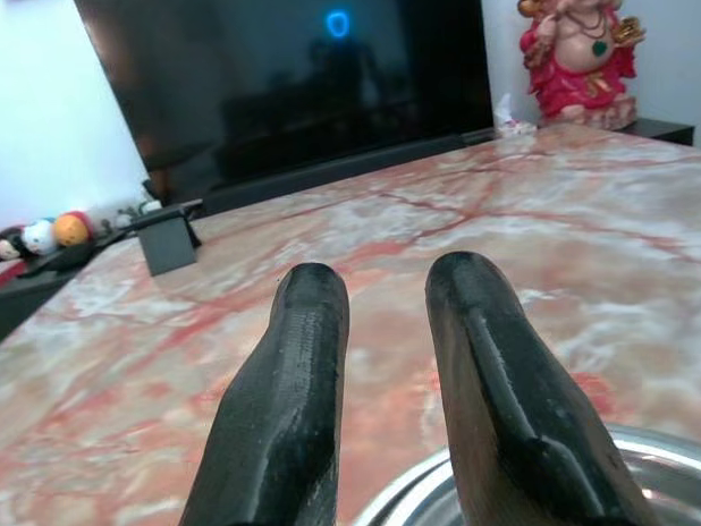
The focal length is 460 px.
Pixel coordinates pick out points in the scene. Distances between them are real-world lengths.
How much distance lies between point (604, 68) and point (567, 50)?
120 millimetres

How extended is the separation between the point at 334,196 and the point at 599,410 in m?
0.570

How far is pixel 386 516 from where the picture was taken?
7.13 inches

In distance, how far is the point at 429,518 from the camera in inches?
6.87

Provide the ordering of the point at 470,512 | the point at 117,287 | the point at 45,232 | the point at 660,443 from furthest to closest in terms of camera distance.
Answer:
the point at 45,232 > the point at 117,287 > the point at 660,443 > the point at 470,512

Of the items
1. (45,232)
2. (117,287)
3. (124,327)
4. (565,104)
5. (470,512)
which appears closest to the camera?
(470,512)

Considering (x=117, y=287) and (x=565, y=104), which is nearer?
(x=117, y=287)

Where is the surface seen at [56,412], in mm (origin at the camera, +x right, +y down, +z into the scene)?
(-241, 122, 374)

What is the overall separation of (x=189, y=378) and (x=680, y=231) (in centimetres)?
43.0

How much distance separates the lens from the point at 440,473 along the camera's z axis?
0.599 feet

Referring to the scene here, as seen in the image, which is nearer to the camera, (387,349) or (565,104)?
(387,349)

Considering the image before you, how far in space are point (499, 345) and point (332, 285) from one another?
0.039 metres

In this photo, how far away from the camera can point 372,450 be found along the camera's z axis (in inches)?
10.07

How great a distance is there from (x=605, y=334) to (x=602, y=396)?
0.057 m

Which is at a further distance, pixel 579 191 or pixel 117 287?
pixel 117 287

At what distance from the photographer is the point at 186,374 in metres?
0.375

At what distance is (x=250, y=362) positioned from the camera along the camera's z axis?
7.3 centimetres

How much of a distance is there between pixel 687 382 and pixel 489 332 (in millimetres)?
242

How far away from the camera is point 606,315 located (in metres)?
0.310

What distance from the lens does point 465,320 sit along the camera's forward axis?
3.04 inches

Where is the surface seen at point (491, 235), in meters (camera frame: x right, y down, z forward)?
(0.144, -0.028, 0.468)

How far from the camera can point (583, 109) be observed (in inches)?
49.54

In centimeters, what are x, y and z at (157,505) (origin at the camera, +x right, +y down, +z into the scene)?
(-11.0, 13.8, 26.0)
